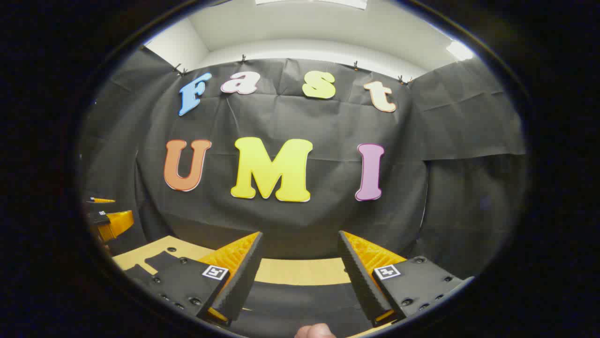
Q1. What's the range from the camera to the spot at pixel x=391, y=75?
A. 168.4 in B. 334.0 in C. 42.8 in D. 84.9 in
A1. C. 42.8 in

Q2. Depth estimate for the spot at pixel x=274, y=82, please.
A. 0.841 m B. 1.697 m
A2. A. 0.841 m

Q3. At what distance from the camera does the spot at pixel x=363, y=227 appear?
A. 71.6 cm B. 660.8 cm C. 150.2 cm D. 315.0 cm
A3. A. 71.6 cm

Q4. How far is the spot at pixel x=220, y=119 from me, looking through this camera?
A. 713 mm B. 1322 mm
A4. A. 713 mm

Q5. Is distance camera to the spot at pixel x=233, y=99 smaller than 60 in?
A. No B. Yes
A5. B. Yes

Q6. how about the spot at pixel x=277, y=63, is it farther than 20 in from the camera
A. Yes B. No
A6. A. Yes

